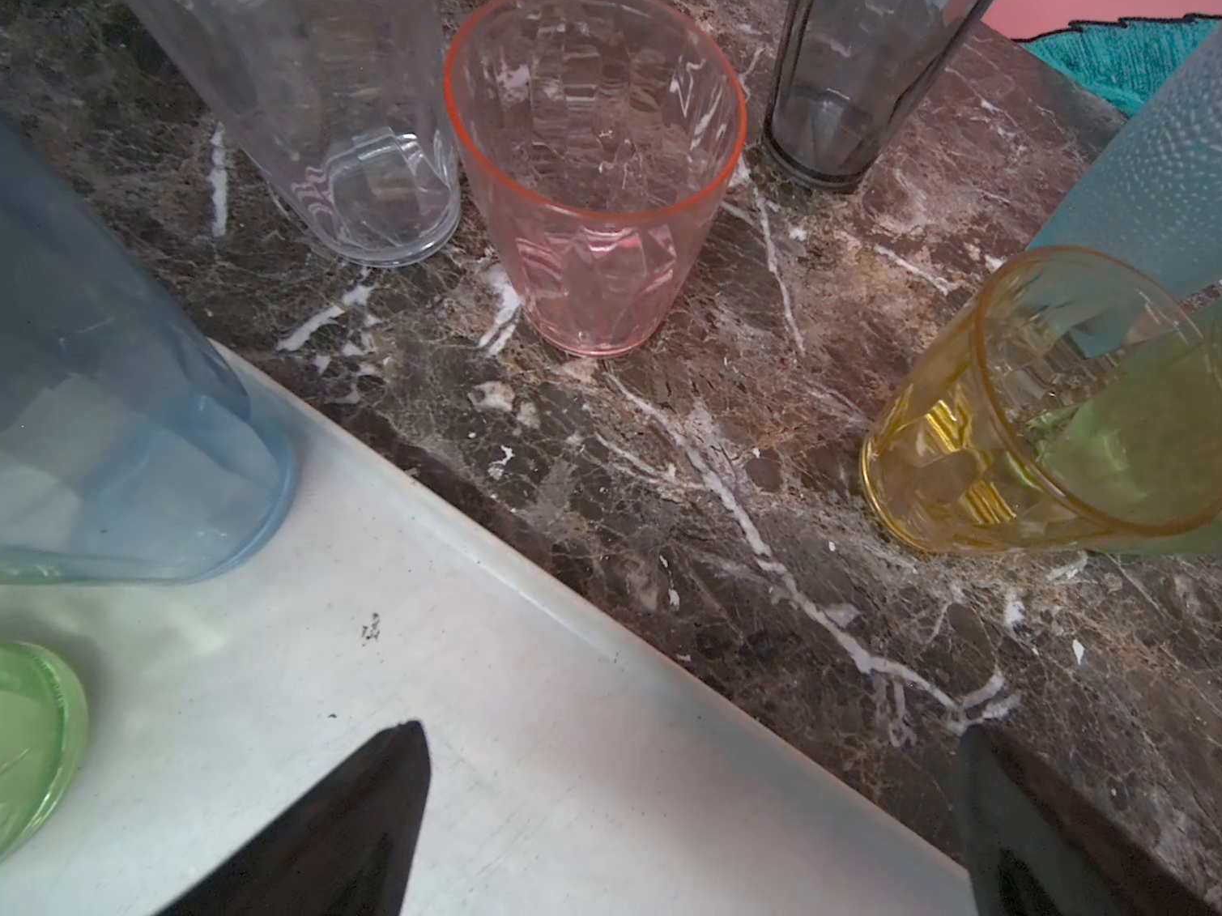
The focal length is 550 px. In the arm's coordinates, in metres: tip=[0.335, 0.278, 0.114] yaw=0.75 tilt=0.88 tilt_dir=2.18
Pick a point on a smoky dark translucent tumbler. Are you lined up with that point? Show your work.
Smoky dark translucent tumbler: pixel (884, 2)
Going straight down, the gripper lands at: (632, 727)
Error right in the image ≈ 0.080 m
Error up in the image ≈ 0.230 m
Image right, in the arm's axes = (cos(yaw), sin(yaw)) = (cos(0.75), sin(0.75)) = (0.732, 0.682)
Image up, in the arm's axes = (-sin(yaw), cos(yaw)) = (-0.682, 0.732)
Move = error right · image right + error up · image up = 0.080 · (0.732, 0.682) + 0.230 · (-0.682, 0.732) = (-0.098, 0.223) m
New position = tip + move = (0.335, 0.278) + (-0.098, 0.223) = (0.237, 0.501) m
Length of the move = √((-0.098)² + 0.223²) = 0.244 m
Lined up (within 0.02 m)? 0.244 ≥ 0.02, so no
